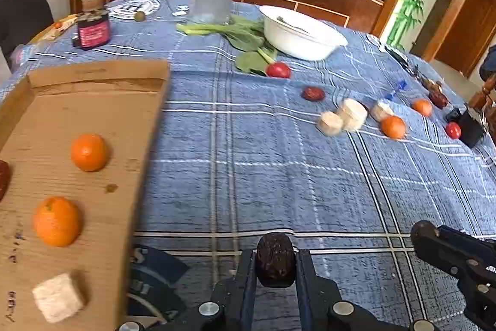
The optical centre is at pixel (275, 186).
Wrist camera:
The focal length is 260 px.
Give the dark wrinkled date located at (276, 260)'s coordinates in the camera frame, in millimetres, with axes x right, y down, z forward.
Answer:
0, 31, 111
